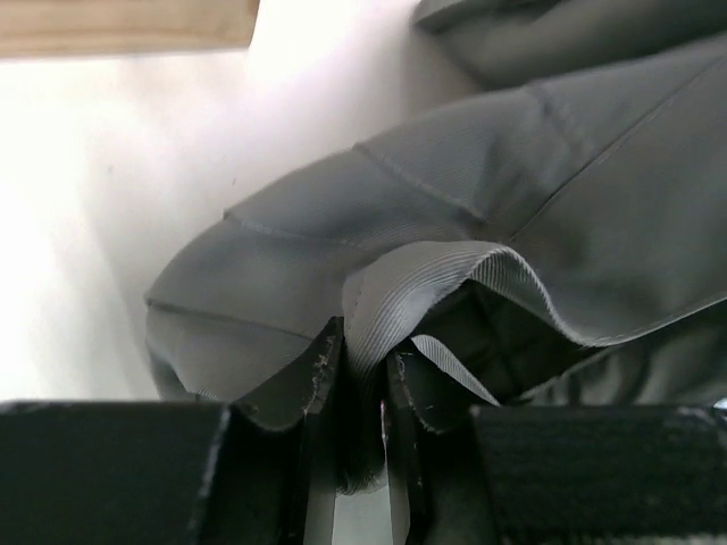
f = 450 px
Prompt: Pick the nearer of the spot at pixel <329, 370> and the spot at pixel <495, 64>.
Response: The spot at pixel <329, 370>

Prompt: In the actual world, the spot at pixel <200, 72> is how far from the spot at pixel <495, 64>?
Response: Approx. 21.8 cm

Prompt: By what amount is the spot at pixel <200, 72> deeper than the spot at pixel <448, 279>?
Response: Approx. 17.0 cm

